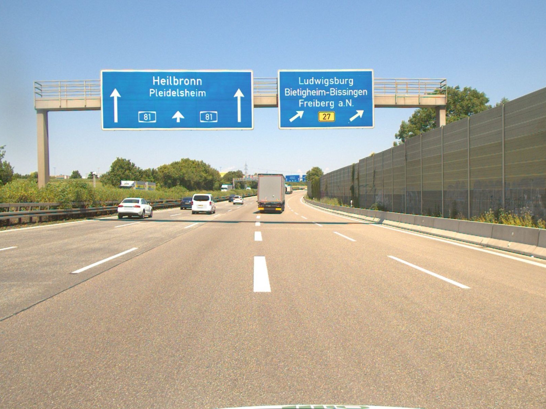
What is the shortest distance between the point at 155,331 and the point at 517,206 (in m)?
19.7

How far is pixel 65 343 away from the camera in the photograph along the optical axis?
589 centimetres

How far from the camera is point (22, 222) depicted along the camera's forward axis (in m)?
29.3

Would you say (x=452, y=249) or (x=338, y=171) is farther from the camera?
(x=338, y=171)

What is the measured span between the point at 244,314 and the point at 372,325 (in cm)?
177

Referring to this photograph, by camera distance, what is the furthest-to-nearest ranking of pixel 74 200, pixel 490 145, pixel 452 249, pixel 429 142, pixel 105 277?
pixel 74 200
pixel 429 142
pixel 490 145
pixel 452 249
pixel 105 277

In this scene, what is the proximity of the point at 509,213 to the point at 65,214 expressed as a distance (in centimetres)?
2678

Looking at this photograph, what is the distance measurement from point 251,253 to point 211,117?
19.6 metres

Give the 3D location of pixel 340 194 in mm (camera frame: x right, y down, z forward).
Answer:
(9221, -1316, 75441)

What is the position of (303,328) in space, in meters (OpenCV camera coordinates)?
(0.37, 1.42, 6.62)

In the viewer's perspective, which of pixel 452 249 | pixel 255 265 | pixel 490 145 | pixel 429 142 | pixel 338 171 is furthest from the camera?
pixel 338 171

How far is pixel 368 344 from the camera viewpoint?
236 inches

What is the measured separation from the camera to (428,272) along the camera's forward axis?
39.4ft

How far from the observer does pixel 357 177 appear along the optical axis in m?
59.9

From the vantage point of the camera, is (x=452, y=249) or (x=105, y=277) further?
(x=452, y=249)

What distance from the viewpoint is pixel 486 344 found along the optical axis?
19.8ft

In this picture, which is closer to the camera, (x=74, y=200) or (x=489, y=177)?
(x=489, y=177)

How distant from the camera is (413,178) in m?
37.7

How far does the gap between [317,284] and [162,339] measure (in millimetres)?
4569

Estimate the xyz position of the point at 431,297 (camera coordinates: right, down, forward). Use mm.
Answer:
(2594, 1445, 8929)

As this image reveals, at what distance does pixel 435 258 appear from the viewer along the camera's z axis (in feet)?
49.3

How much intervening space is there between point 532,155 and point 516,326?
16147mm

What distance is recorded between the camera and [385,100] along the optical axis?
34.5 meters
